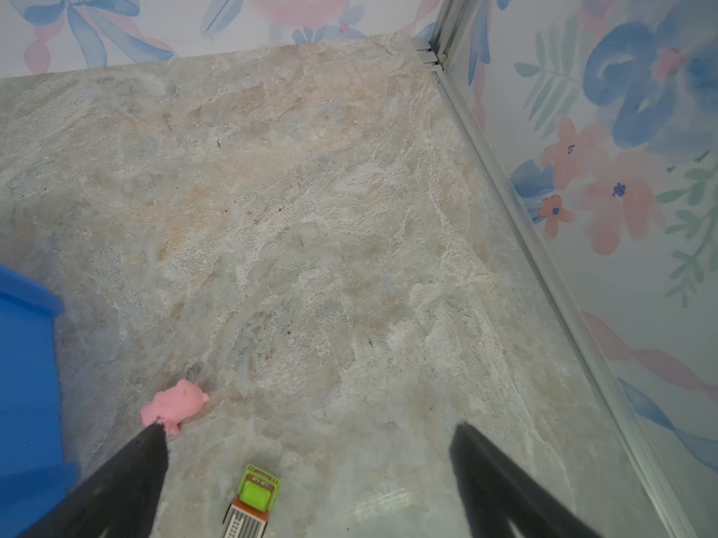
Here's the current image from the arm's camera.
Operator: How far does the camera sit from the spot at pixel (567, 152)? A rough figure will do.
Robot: About 38cm.
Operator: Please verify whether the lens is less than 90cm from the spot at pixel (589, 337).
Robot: Yes.
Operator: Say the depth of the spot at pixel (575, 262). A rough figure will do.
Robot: About 40cm.
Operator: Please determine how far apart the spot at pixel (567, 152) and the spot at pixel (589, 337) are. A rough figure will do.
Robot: About 20cm.
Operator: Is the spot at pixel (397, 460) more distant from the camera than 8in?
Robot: Yes.
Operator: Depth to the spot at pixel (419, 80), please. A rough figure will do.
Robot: About 44cm.
